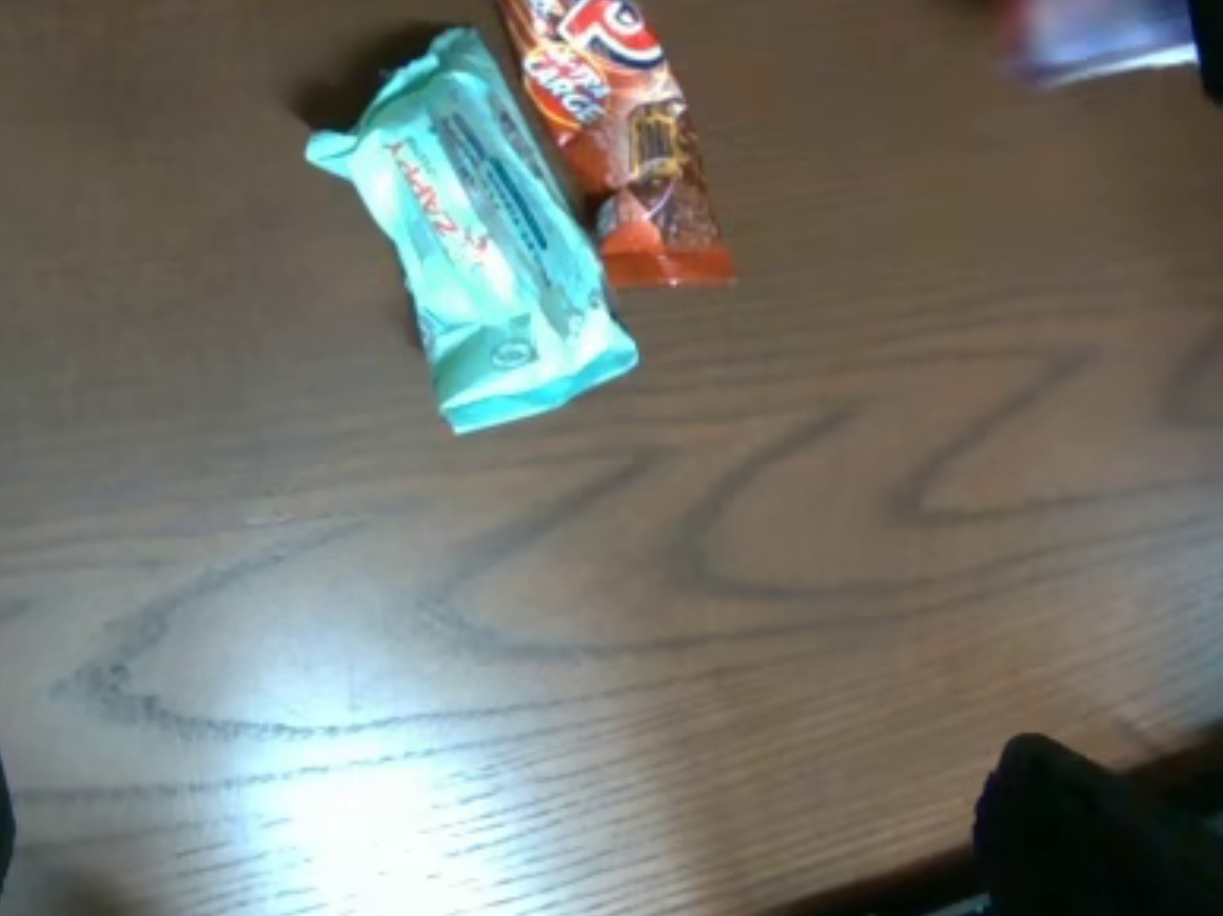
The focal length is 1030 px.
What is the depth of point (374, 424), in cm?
35.0
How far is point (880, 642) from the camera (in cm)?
41.4
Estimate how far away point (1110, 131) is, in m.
0.42
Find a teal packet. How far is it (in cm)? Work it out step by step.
Pixel: (440, 159)
Endpoints: (386, 82), (557, 406)
Size in the image = sqrt((557 - 386)^2 + (406 - 82)^2) = 366 px
Actual size ≈ 11.2 cm
Depth = focal length * actual size / size in the image = 1030 * 11.2 / 366 = 31.5 cm
